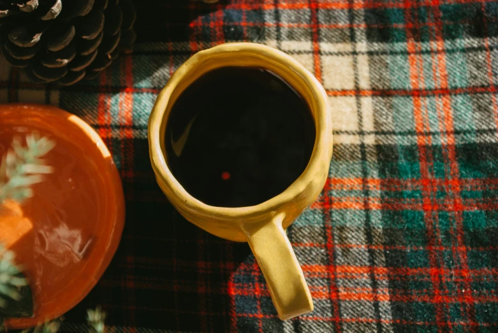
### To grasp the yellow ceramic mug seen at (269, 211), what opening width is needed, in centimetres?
7.8

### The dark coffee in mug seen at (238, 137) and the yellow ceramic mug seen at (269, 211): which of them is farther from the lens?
dark coffee in mug

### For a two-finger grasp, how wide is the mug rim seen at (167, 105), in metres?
0.087

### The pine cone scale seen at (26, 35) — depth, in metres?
0.362

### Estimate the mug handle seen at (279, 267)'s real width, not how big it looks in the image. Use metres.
0.016

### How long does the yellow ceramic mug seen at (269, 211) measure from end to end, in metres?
0.129

